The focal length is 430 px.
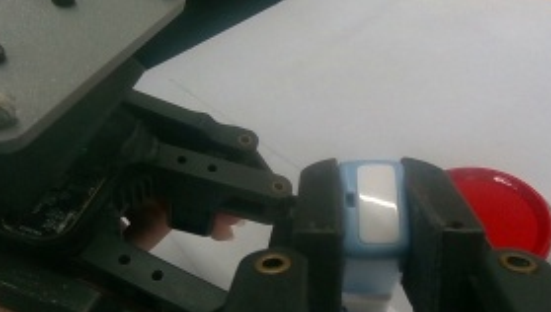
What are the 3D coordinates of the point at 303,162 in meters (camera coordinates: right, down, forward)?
(0.020, 0.005, 0.300)

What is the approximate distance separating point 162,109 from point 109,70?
6.2cm

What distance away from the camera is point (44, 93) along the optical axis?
8.3cm

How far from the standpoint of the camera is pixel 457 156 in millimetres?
259

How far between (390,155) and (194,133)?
16.2cm

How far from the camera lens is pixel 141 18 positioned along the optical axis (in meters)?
0.101

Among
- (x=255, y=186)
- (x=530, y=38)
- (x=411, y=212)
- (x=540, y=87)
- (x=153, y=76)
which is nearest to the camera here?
(x=411, y=212)

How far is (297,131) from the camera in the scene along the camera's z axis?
0.331 metres

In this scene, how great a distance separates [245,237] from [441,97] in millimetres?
175

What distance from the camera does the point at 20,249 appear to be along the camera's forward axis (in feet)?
0.385

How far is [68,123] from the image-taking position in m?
0.107

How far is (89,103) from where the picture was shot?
0.358 ft

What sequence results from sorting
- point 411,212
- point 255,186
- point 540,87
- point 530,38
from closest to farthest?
point 411,212
point 255,186
point 540,87
point 530,38

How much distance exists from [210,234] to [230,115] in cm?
21.2

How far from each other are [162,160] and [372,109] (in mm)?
212

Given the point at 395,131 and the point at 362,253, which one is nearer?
the point at 362,253

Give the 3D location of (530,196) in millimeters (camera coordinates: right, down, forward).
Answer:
(128, 20, 201)

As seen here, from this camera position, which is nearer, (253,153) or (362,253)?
(362,253)

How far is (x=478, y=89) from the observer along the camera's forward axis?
0.996 ft

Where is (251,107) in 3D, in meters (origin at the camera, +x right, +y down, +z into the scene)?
(-0.019, -0.041, 0.376)

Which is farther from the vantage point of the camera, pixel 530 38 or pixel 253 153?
pixel 530 38

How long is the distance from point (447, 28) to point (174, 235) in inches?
11.77

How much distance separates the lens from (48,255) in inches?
4.68
